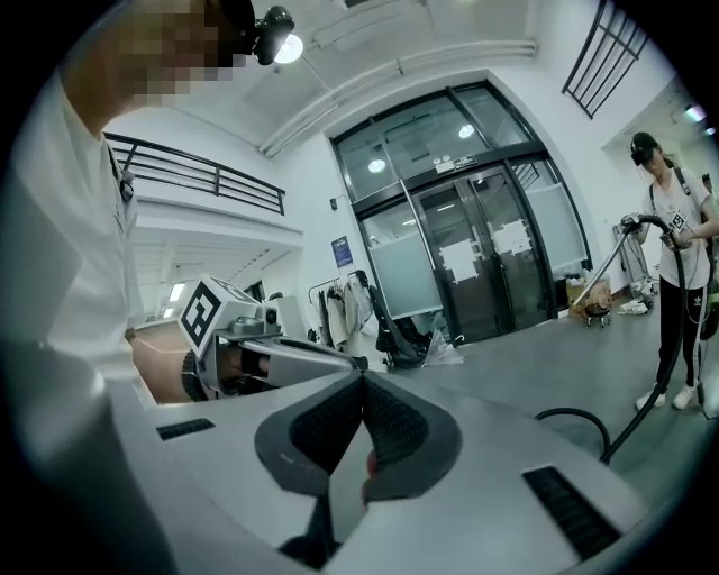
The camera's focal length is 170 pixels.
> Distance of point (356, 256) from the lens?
2.49 meters
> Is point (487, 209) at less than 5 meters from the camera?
yes
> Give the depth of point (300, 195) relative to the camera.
2.81 meters
